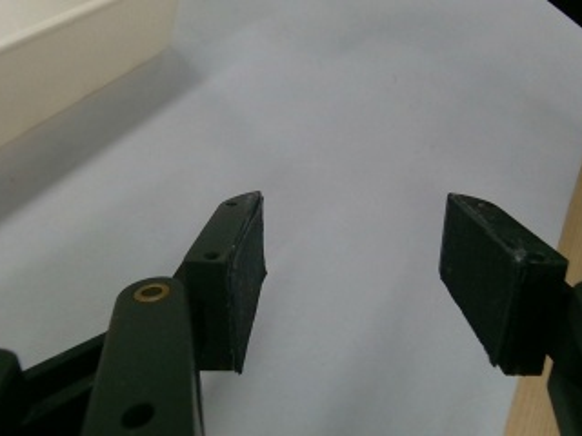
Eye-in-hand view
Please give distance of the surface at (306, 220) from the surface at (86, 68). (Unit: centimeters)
Approx. 10.7 centimeters
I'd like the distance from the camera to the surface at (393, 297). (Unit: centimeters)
Approx. 17.6 centimeters
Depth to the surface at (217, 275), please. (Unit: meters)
Approx. 0.074 meters
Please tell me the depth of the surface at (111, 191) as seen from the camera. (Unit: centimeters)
Approx. 15.9 centimeters
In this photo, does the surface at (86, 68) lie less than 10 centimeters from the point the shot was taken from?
No
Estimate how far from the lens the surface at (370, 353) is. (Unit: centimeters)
Approx. 16.2 centimeters
